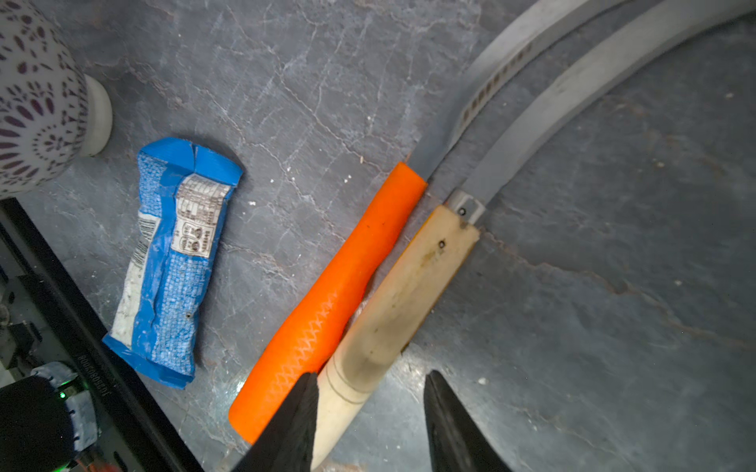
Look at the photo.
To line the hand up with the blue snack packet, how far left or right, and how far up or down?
Left 10.7 cm; up 1.4 cm

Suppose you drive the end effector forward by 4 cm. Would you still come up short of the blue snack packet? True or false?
True

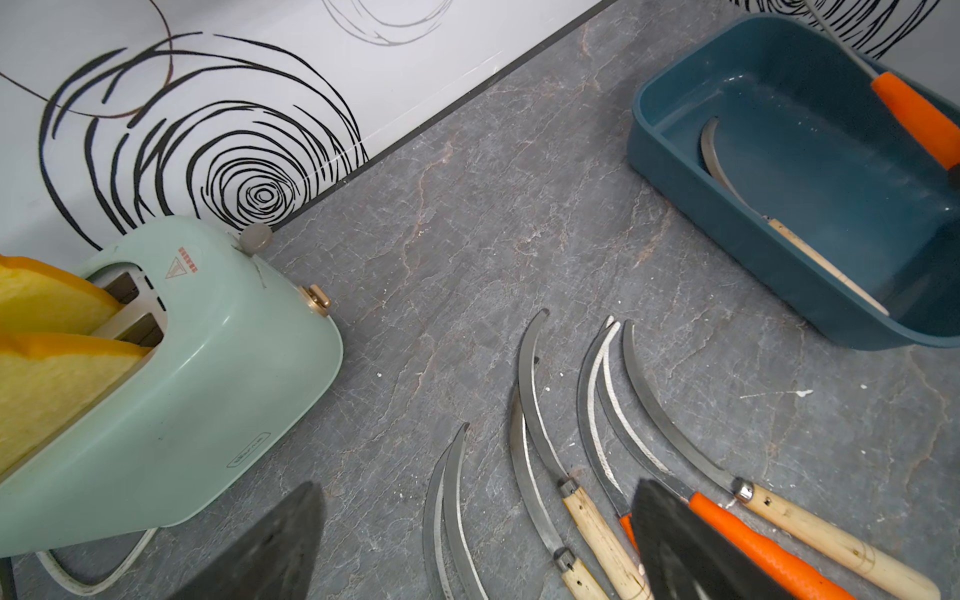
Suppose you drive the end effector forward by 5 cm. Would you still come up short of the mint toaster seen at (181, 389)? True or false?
True

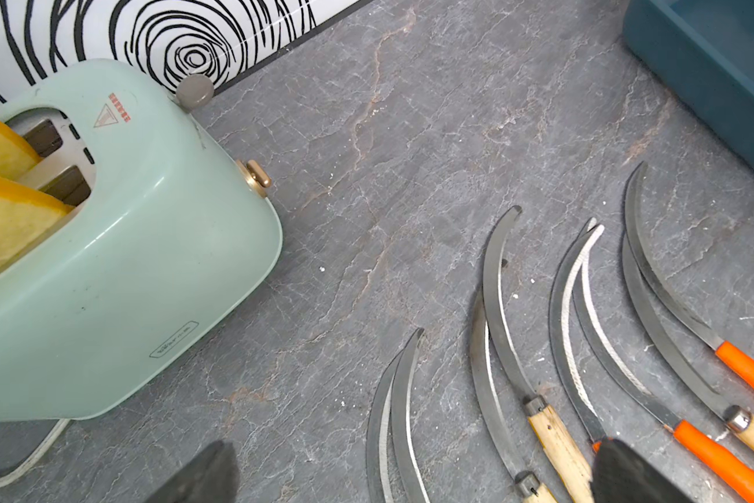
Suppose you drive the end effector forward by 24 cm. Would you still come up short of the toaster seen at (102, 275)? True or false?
False

